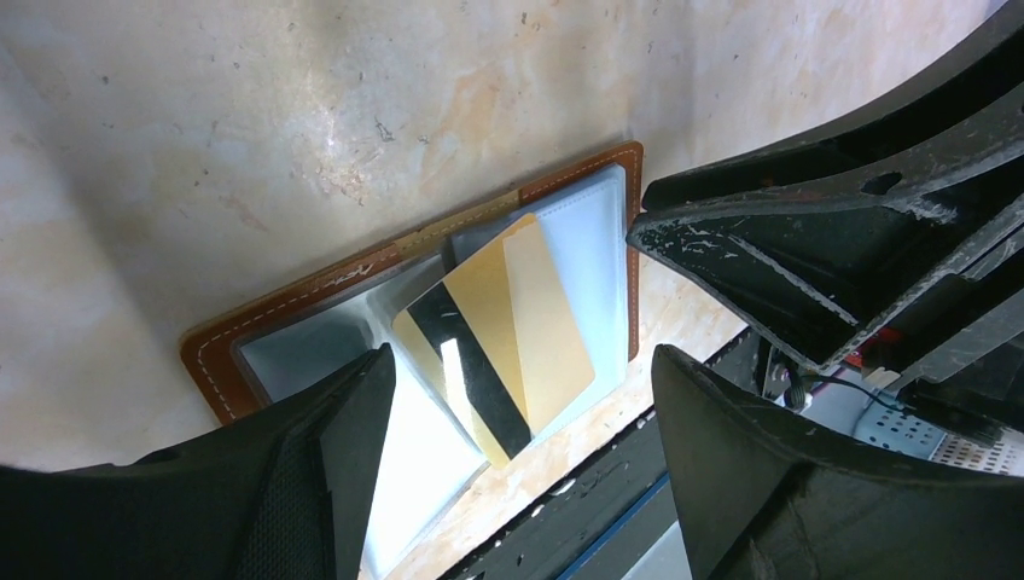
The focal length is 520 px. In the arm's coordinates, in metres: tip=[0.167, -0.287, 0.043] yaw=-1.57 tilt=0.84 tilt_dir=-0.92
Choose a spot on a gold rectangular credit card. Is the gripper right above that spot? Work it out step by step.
Gold rectangular credit card: at (488, 332)
Going straight down, the gripper lands at: (477, 332)
Gap right in the image ~ 0.004 m
Gap up in the image ~ -0.001 m
Image right, in the arm's axes = (cos(yaw), sin(yaw)) = (cos(-1.57), sin(-1.57)) = (0.001, -1.000)
Image up, in the arm's axes = (-sin(yaw), cos(yaw)) = (1.000, 0.001)
Move = gap right * image right + gap up * image up = 0.004 * (0.001, -1.000) + (-0.001) * (1.000, 0.001) = (-0.001, -0.004) m
Goal = tip + move = (0.167, -0.287) + (-0.001, -0.004) = (0.166, -0.291) m
Distance to move = sqrt((-0.001)**2 + (-0.004)**2) = 0.004 m
Lined up (within 0.02 m)? 0.004 < 0.02, so yes
